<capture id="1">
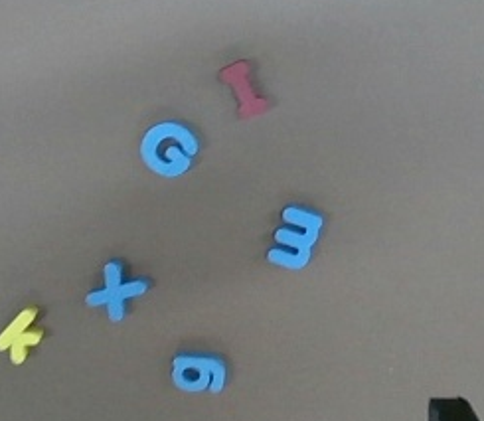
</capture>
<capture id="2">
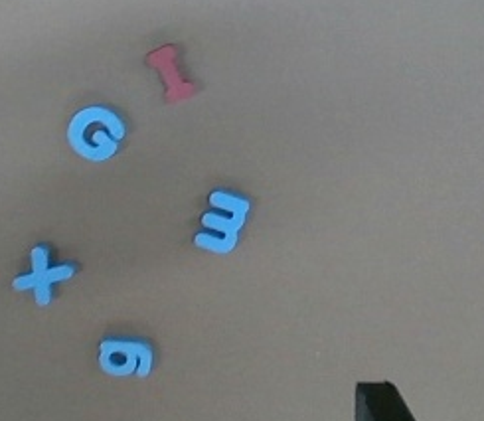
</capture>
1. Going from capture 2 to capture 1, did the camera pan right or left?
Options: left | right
left
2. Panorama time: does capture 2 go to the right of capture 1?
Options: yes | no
yes
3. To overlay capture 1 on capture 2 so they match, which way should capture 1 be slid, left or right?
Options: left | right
left
